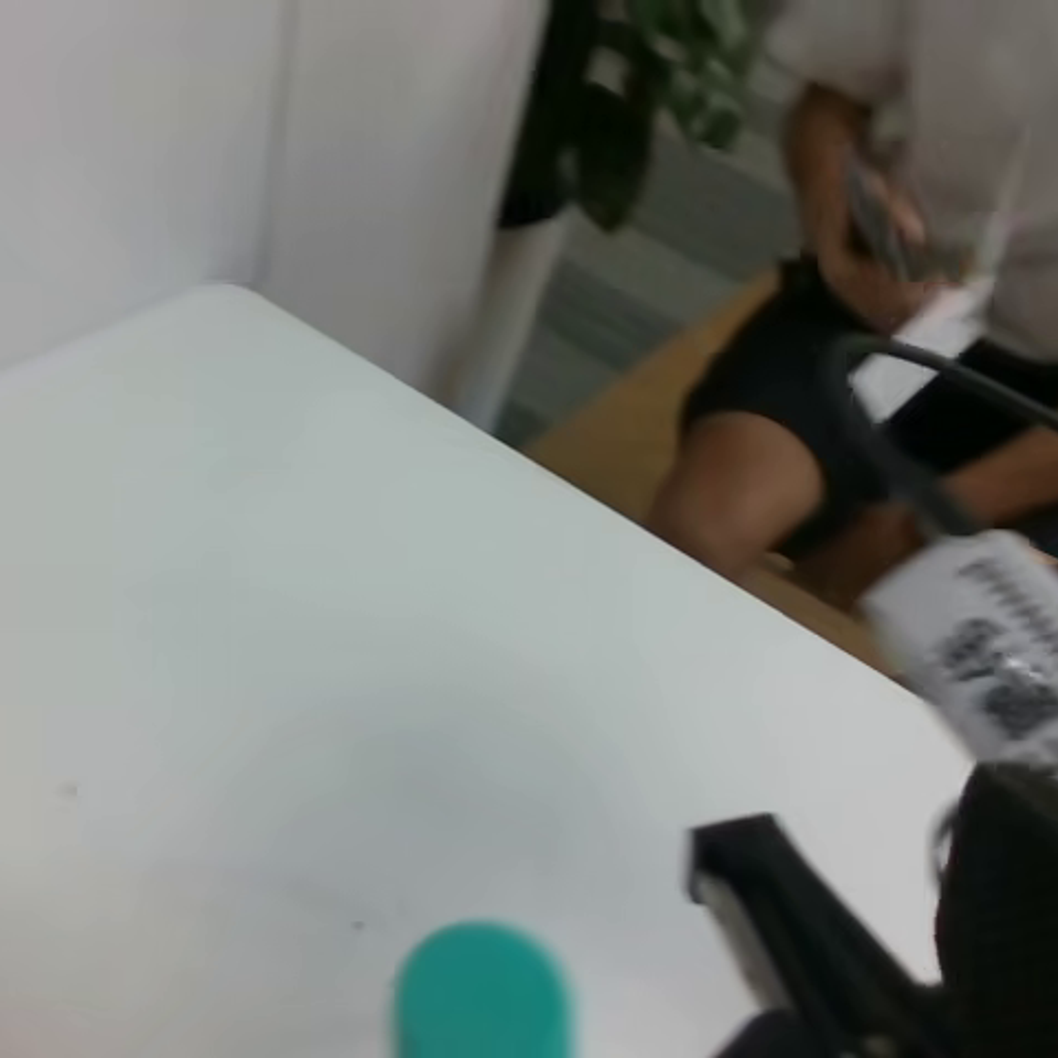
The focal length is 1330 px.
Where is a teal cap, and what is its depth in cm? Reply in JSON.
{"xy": [486, 997], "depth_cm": 14.5}
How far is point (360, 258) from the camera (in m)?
0.939
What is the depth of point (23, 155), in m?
0.623
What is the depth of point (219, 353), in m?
0.754
